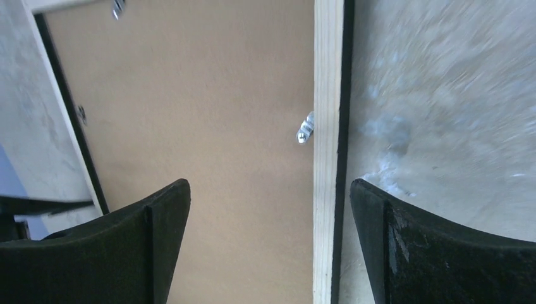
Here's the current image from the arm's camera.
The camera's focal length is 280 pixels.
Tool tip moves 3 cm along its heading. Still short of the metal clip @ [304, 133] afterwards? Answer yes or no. yes
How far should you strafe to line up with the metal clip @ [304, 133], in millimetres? 23 mm to the right
